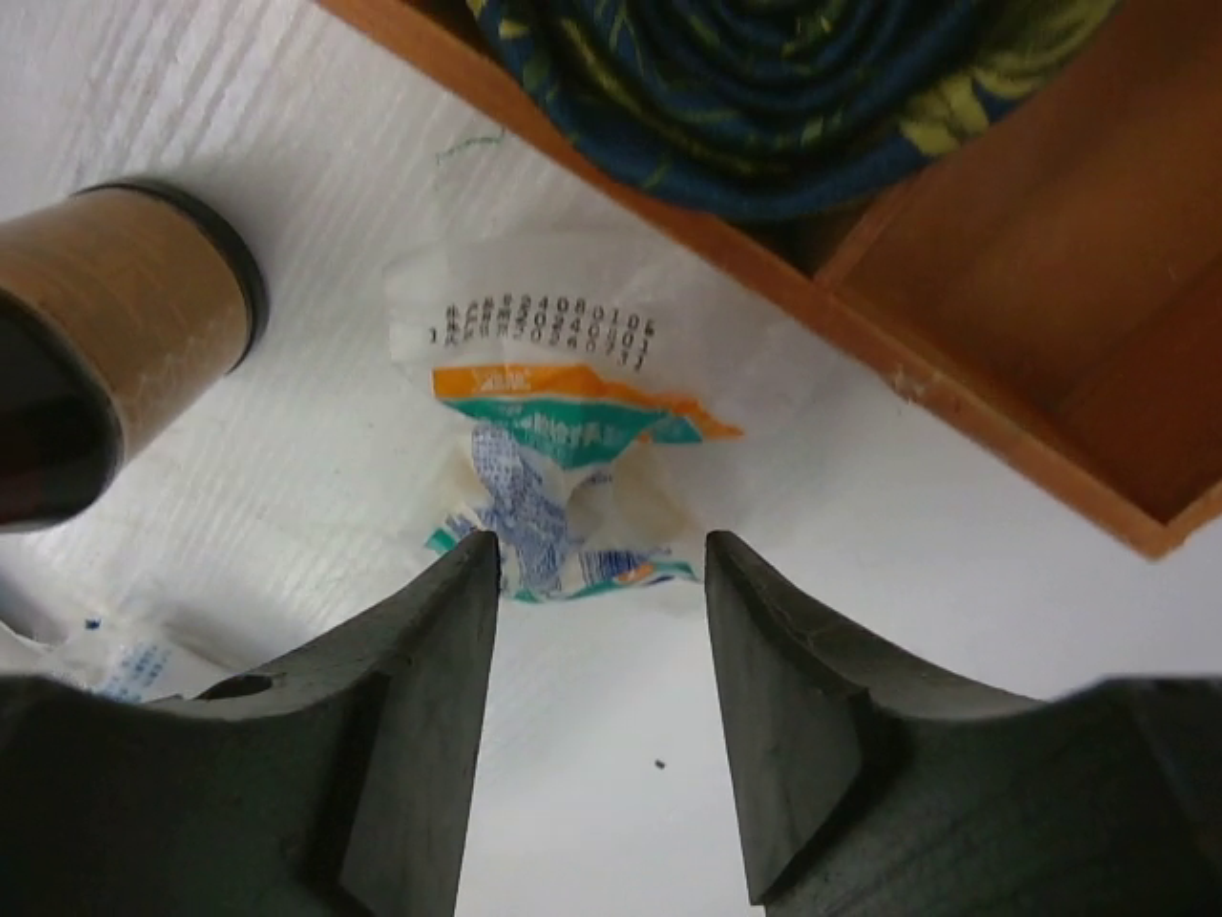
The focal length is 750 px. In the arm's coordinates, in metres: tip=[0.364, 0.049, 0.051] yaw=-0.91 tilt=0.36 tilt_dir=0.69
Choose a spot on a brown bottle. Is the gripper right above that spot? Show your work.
Brown bottle: pixel (134, 297)
Going straight down, the gripper lands at: (602, 509)
Gap right in the picture ~ -0.080 m
Gap up in the picture ~ 0.051 m
Picture right, in the arm's axes = (cos(yaw), sin(yaw)) = (cos(-0.91), sin(-0.91)) = (0.614, -0.790)
Picture up, in the arm's axes = (-sin(yaw), cos(yaw)) = (0.790, 0.614)
Move = gap right * picture right + gap up * picture up = -0.080 * (0.614, -0.790) + 0.051 * (0.790, 0.614) = (-0.009, 0.095) m
New position = tip + move = (0.364, 0.049) + (-0.009, 0.095) = (0.355, 0.144) m
Distance to move = sqrt((-0.009)**2 + 0.095**2) = 0.095 m
Lined up (within 0.02 m)? 0.095 >= 0.02, so no
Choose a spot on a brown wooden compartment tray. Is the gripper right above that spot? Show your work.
Brown wooden compartment tray: pixel (1028, 287)
Going straight down, the gripper lands at: (602, 509)
Gap right in the picture ~ 0.090 m
Gap up in the picture ~ 0.043 m
Picture right, in the arm's axes = (cos(yaw), sin(yaw)) = (cos(-0.91), sin(-0.91)) = (0.614, -0.790)
Picture up, in the arm's axes = (-sin(yaw), cos(yaw)) = (0.790, 0.614)
Move = gap right * picture right + gap up * picture up = 0.090 * (0.614, -0.790) + 0.043 * (0.790, 0.614) = (0.089, -0.045) m
New position = tip + move = (0.364, 0.049) + (0.089, -0.045) = (0.453, 0.004) m
Distance to move = sqrt(0.089**2 + (-0.045)**2) = 0.100 m
Lined up (within 0.02 m)? 0.100 >= 0.02, so no
